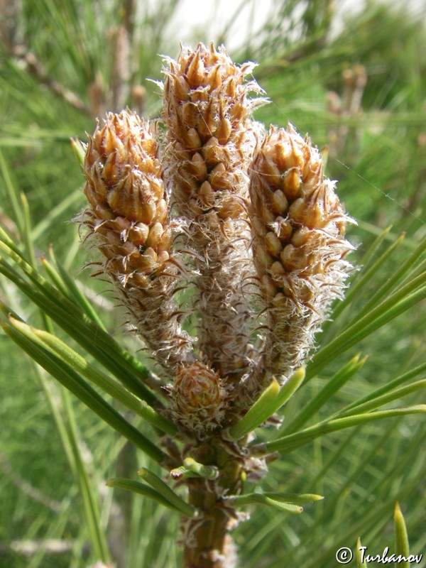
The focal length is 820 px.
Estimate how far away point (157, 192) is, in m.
0.104
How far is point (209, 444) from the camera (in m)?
0.124
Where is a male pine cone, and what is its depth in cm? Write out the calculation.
Position in the image: (222, 234)
Edges: (182, 50), (248, 405)
Size in pixels = sqrt((248 - 182)^2 + (405 - 50)^2) = 361 px
Physical size ≈ 4.8 cm
Distance from the camera = focal length * physical size / size in pixels = 820 * 4.8 / 361 = 10.9 cm
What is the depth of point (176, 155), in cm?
11.1
